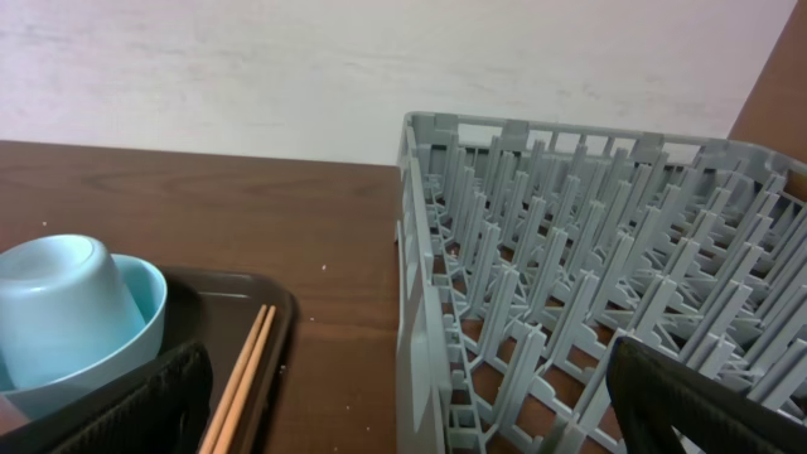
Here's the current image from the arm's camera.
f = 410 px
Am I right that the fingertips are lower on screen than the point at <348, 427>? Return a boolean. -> False.
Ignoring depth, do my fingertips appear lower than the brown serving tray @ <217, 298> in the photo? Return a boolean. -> True.
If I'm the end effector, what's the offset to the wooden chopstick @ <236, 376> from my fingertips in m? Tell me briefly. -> It's 0.109 m left, 0.132 m down and 0.132 m forward.
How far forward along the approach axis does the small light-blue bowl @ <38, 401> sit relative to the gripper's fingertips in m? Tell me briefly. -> 0.079 m ahead.
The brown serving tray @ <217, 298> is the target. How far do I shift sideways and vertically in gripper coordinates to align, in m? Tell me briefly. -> Shift 0.154 m left and 0.126 m down.
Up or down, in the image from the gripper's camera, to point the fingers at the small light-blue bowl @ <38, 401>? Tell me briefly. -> Down, as the camera sees it.
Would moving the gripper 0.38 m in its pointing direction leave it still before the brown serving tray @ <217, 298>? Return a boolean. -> False
